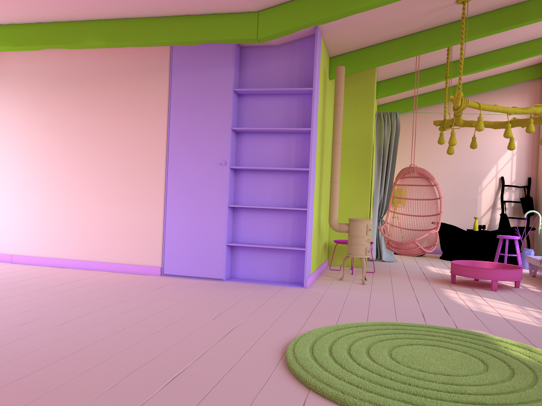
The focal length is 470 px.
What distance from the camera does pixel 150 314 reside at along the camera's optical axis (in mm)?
3984

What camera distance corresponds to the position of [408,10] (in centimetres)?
556

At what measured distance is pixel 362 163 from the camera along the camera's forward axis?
7.49 meters

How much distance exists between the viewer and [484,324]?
414cm

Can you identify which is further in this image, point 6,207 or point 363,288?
point 6,207

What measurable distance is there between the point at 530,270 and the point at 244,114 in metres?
5.24

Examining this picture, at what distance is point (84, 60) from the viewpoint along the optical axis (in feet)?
20.2

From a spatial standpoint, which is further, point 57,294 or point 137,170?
point 137,170

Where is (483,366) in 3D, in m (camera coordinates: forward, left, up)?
(2.92, -1.32, -0.98)

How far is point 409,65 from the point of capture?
309 inches

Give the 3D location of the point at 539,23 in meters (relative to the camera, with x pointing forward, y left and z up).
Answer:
(7.09, -4.05, 2.79)

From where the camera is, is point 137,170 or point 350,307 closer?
point 350,307

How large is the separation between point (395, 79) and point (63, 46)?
5.52m

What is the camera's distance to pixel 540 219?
29.6ft

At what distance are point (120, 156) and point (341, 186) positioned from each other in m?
3.44

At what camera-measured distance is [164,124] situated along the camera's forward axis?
5.90 m

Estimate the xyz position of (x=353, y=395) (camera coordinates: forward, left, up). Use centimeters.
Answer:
(236, -41, -94)

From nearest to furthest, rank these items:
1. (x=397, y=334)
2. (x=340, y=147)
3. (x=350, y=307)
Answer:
(x=397, y=334) < (x=350, y=307) < (x=340, y=147)

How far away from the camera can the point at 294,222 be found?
5760 mm

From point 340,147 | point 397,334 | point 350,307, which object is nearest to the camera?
point 397,334

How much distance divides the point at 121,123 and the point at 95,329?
3.30 m

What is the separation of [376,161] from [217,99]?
4029 millimetres

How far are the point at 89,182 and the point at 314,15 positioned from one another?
355 cm
